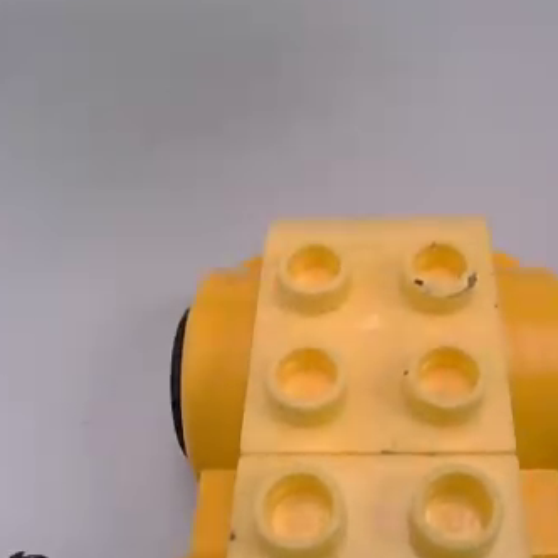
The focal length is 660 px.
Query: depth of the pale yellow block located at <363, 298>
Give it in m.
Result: Roughly 0.087 m.
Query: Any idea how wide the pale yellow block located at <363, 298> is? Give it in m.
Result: Roughly 0.031 m.
